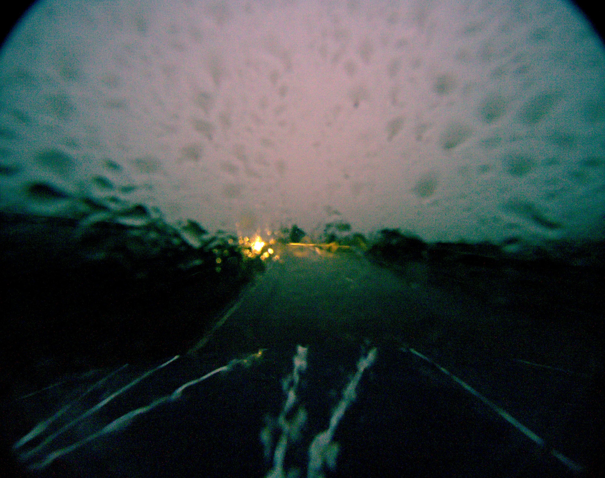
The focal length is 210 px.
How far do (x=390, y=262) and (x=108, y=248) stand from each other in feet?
40.9

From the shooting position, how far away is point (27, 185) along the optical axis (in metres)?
22.5

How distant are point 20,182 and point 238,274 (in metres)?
30.3

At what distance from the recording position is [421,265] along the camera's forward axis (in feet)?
36.7

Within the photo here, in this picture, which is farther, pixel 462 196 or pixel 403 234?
pixel 403 234

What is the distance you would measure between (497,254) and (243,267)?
11.0 meters

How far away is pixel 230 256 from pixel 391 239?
20.4 m

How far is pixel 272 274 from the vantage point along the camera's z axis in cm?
1039

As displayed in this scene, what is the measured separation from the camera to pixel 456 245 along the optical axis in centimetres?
968

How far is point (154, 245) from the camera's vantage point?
236 inches

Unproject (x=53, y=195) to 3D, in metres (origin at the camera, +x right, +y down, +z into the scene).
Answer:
(-27.32, -5.03, 23.17)

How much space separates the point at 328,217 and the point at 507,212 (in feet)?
5.84

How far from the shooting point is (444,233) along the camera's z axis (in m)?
2.63

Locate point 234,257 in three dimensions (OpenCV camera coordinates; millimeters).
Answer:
(-4253, 979, 12995)

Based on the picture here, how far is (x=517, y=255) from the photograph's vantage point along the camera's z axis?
703 cm

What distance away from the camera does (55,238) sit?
11.5ft

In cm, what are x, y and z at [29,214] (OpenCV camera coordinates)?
(-3178, -315, 2459)

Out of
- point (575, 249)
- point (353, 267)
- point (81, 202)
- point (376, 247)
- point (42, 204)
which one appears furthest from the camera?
point (81, 202)

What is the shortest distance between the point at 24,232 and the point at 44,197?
1244 inches

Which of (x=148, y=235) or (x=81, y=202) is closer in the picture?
(x=148, y=235)

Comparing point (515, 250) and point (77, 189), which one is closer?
point (515, 250)

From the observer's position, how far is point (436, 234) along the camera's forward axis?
103 inches

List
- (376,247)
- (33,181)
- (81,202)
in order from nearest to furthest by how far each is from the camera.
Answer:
(376,247) < (33,181) < (81,202)
